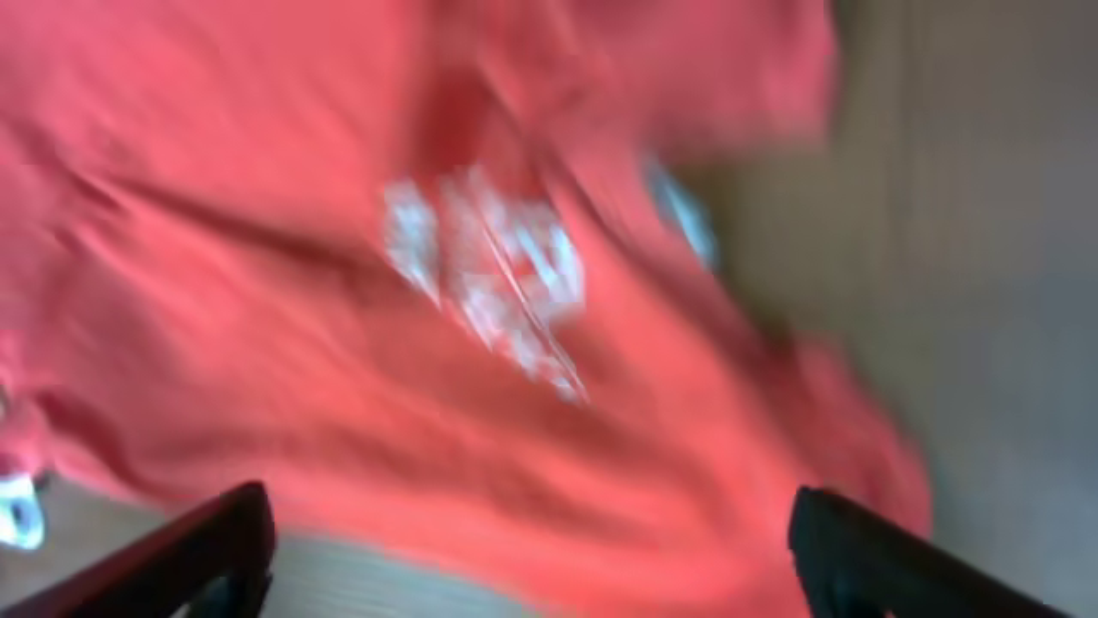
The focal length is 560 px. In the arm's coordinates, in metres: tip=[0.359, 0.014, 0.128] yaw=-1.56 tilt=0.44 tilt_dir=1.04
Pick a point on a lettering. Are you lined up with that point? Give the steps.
Lettering: pixel (489, 277)
Spot straight below the gripper: (674, 331)
Gap right in the image ≈ -0.083 m
Gap up in the image ≈ 0.016 m
Image right, in the arm's axes = (cos(yaw), sin(yaw)) = (cos(-1.56), sin(-1.56)) = (0.011, -1.000)
Image up, in the arm's axes = (-sin(yaw), cos(yaw)) = (1.000, 0.011)
Move = gap right × image right + gap up × image up = -0.083 × (0.011, -1.000) + 0.016 × (1.000, 0.011) = (0.015, 0.083) m
New position = tip + move = (0.359, 0.014) + (0.015, 0.083) = (0.374, 0.097) m
Distance to move = √(0.015² + 0.083²) = 0.084 m
Lined up (within 0.02 m)? 0.084 ≥ 0.02, so no
